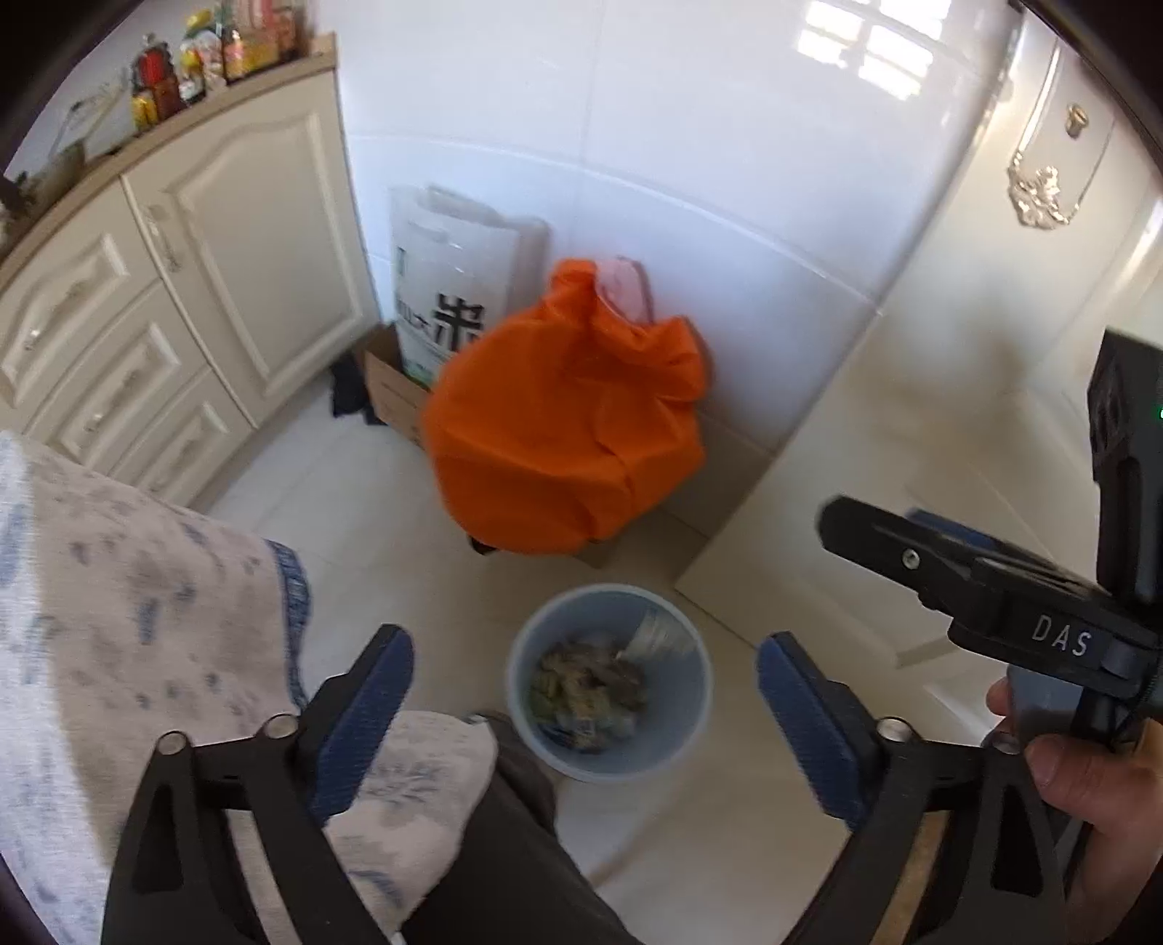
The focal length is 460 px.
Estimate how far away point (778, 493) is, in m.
0.485
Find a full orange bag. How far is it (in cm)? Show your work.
Pixel: (568, 436)
Opposite edges: (490, 329), (649, 510)
Apparent size = sqrt((649 - 490)^2 + (510 - 329)^2) = 241 px
Real size: about 28.6 cm
Depth = focal length * real size / apparent size = 460 * 28.6 / 241 = 54.6 cm
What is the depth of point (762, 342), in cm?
50.0
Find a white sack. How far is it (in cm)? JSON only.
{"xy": [451, 283], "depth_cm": 55.9}
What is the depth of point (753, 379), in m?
0.550
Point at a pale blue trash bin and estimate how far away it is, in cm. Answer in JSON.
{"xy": [687, 717], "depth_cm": 53.2}
